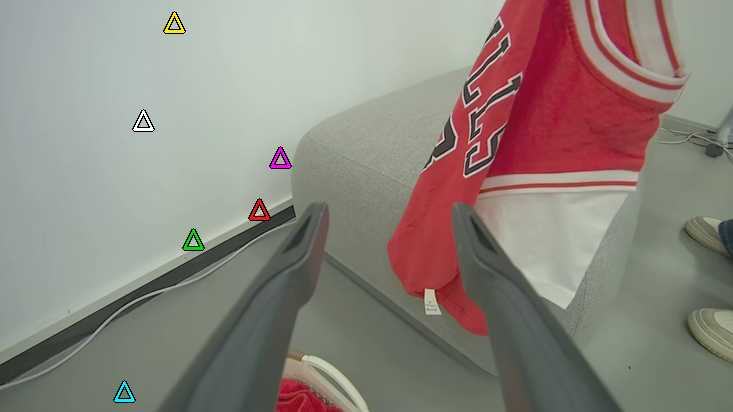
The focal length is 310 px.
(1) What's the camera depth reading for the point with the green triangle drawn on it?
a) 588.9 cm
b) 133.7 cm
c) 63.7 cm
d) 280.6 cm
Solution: c
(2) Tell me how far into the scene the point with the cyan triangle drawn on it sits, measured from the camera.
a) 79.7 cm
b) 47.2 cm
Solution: b
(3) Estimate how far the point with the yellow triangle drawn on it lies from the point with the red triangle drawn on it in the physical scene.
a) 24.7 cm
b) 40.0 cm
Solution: b
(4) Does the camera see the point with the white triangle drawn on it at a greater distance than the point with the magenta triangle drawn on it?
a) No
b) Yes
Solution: a
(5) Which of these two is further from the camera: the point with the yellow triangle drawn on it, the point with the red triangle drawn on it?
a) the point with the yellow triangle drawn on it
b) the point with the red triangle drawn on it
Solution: b
